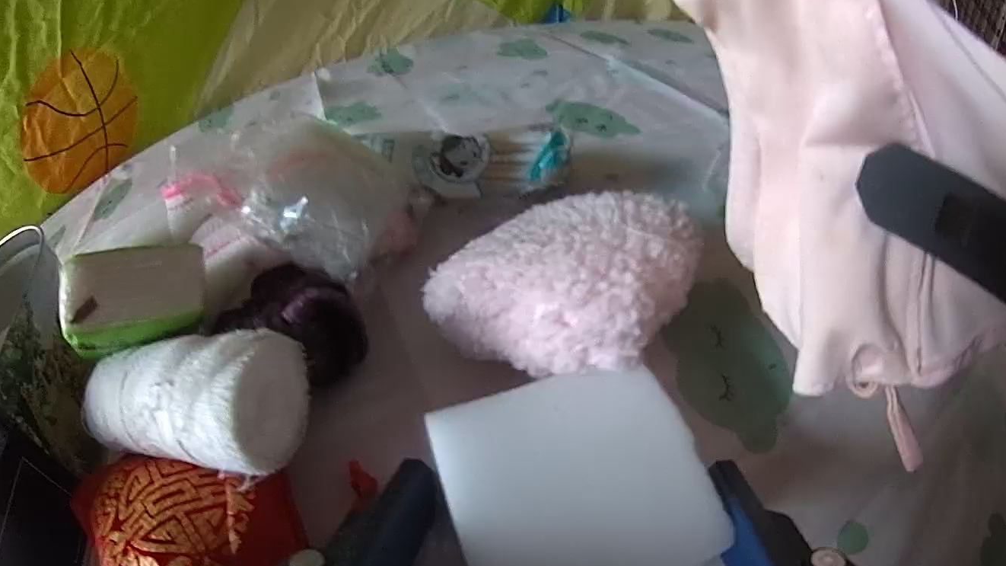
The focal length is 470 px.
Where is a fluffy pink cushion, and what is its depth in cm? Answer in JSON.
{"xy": [568, 277], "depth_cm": 12.0}
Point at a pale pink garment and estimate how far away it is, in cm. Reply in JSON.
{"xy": [857, 148], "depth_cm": 7.5}
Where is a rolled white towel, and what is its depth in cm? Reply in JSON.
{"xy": [198, 400], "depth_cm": 7.7}
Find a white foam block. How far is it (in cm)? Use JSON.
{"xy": [575, 491], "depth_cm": 10.0}
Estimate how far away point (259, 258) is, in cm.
13.1
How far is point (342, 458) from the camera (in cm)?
12.5
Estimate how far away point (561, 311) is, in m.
0.117
